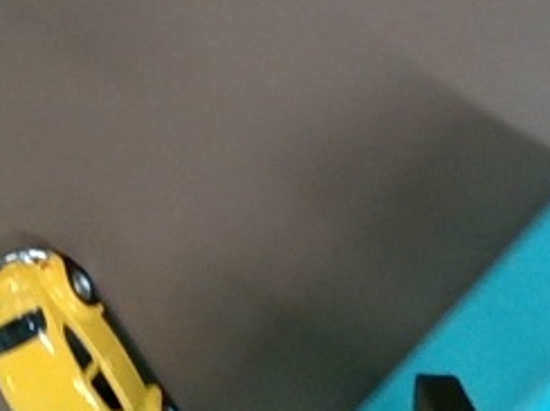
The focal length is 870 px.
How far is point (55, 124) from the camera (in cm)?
33.8
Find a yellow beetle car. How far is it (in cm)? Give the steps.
Position in the image: (70, 378)
Endpoints: (13, 410), (120, 339)
Span in the image = √((120 - 13)² + (410 - 339)²) = 128 px
Actual span ≈ 4.8 cm
Depth = focal length × actual span / span in the image = 870 × 4.8 / 128 = 32.6 cm
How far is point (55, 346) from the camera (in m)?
0.331
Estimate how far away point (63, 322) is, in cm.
33.4
